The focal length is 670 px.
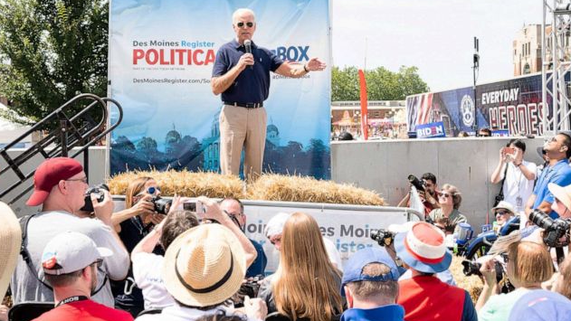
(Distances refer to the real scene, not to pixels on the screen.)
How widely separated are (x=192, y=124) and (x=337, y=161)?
2386 mm

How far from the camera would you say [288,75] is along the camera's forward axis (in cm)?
868

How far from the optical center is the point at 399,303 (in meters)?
3.63

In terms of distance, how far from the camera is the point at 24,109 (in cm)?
1716

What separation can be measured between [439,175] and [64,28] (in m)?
10.2

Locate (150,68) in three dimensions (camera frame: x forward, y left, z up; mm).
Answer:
(9880, 1971, 1351)

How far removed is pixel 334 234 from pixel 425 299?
2.81 metres

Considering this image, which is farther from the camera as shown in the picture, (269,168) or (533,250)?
(269,168)

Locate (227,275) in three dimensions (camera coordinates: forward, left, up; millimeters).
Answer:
(2968, 254, -505)

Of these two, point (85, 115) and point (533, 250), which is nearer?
point (533, 250)

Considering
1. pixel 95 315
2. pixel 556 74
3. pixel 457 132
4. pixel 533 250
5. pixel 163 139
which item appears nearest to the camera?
pixel 95 315

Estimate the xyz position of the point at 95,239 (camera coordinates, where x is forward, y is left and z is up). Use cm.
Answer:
(374, 105, -43)

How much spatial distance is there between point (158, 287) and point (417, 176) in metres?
7.73

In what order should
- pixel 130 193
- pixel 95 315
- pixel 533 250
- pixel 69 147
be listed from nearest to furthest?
pixel 95 315
pixel 533 250
pixel 130 193
pixel 69 147

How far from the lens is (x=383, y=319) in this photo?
9.13 ft

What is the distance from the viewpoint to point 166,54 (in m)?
9.86

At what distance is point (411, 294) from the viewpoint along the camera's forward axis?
3600 mm

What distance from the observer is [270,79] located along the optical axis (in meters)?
9.05

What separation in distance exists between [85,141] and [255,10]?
3104 mm

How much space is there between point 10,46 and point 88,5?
212 cm

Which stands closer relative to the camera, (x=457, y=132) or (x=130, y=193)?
(x=130, y=193)

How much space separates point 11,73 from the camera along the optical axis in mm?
17156

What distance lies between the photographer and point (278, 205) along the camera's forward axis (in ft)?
21.2
